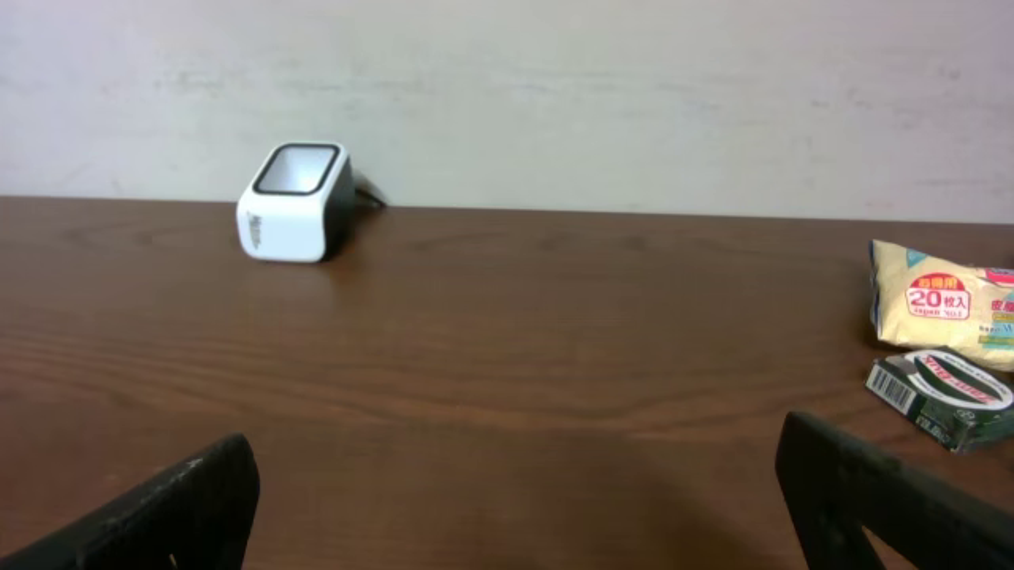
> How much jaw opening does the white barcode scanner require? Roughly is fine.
~0.12 m
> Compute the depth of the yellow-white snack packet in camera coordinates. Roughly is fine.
~0.37 m
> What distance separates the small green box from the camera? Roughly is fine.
~0.31 m
